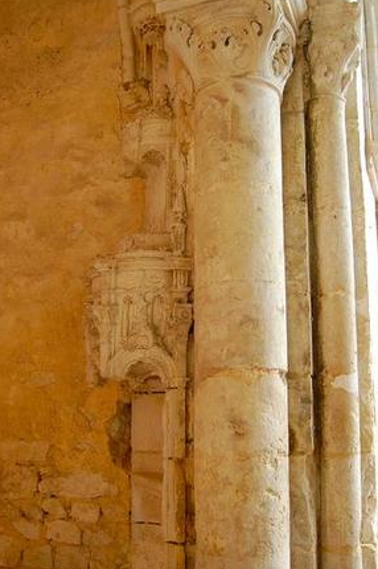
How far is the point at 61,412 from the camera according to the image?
399 cm

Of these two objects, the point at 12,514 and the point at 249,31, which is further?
the point at 12,514

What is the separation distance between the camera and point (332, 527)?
3068mm

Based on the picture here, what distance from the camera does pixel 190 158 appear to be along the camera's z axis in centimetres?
355

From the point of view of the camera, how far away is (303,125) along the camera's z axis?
137 inches

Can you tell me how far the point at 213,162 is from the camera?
3045 millimetres

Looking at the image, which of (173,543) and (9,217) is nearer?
(173,543)

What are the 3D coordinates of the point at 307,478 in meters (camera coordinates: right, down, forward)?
(0.57, 0.94, 3.09)

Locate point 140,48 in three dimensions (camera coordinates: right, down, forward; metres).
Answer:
(-0.30, -1.48, 4.14)

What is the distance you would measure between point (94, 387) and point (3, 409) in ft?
2.66

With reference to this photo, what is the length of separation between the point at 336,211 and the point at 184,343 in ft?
3.44

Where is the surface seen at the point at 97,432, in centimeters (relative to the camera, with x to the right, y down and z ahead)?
(-56, 89, 386)

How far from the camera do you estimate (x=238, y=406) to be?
2803mm

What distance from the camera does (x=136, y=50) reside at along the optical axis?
4.17 m

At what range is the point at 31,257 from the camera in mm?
4271

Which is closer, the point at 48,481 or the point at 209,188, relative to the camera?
the point at 209,188

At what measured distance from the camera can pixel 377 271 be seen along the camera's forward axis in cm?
495

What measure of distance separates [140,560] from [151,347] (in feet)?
4.18

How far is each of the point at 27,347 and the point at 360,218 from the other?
2.21 metres

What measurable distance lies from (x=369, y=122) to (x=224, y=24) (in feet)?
6.83

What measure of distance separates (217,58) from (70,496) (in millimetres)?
2622
